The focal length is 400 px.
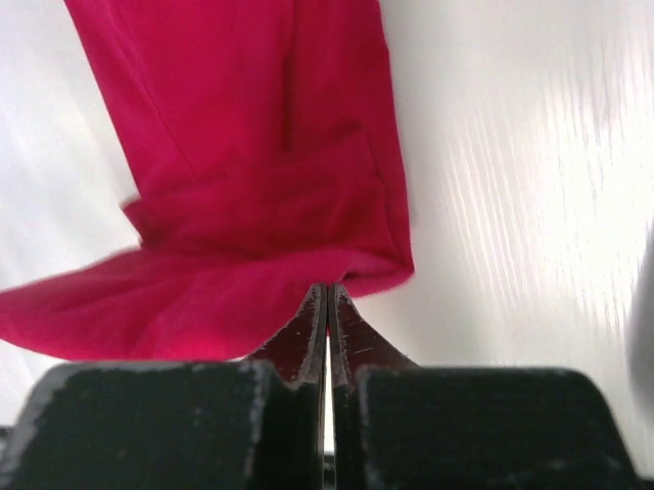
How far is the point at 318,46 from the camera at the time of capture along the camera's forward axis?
0.824 feet

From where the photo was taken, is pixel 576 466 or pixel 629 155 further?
pixel 629 155

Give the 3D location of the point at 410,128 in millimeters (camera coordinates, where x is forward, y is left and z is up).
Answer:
(250, -50, 74)

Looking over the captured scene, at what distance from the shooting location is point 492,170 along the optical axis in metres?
0.24

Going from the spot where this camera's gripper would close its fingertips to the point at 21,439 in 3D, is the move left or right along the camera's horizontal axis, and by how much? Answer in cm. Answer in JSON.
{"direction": "left", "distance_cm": 2.3}

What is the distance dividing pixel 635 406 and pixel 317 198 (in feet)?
0.81

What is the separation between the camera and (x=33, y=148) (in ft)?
1.28

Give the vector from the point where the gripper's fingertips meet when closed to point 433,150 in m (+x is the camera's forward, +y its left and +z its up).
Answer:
(0.100, -0.066, 0.076)

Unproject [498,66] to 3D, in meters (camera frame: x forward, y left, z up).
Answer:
(0.222, -0.094, 0.100)

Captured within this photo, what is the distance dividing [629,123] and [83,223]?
0.45m

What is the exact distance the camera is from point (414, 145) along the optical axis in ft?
0.83

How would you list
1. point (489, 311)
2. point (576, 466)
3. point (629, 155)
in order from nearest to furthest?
point (576, 466) → point (629, 155) → point (489, 311)

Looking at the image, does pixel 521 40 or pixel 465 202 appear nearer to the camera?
pixel 521 40

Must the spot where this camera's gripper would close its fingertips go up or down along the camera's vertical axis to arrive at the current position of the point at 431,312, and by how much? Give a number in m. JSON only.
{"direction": "down", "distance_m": 0.031}

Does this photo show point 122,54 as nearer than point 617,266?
No

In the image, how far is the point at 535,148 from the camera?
22.7 cm

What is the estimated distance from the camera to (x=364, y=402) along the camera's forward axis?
0.03 m

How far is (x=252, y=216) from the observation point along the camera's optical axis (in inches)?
12.12

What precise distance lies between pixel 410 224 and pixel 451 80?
0.09 m

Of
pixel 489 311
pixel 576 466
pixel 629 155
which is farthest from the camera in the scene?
pixel 489 311

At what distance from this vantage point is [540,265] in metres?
0.25

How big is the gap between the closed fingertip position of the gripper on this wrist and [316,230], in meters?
0.14

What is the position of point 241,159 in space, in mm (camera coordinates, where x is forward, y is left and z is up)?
(301, 67, 65)

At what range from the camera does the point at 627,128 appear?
20.8 centimetres

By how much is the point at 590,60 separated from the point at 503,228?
0.326 feet

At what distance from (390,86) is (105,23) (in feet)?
0.75

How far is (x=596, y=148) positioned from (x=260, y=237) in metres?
0.23
